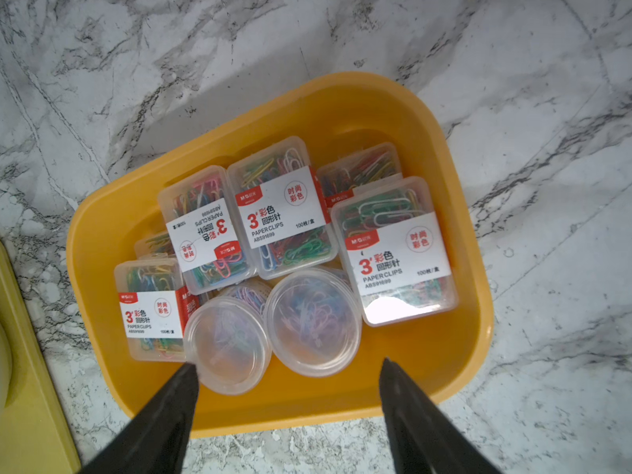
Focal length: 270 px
is point (503, 185) further away than 10 centimetres from cam
Reply YES or NO.
YES.

If I'm looking through this camera, how far away is point (429, 101)?
Approximately 18.5 centimetres.

How far from the camera would you say the storage box at pixel (330, 93) is?
Approximately 13.6 centimetres.

Give me the range from the camera to point (531, 351).
Approximately 19.7 centimetres.

Pick the nearer of point (533, 73) and point (44, 288).
Point (533, 73).

Let me know the depth of point (334, 98).
Approximately 14.1 centimetres.

Give me the depth of point (113, 191).
Approximately 15.6 centimetres.

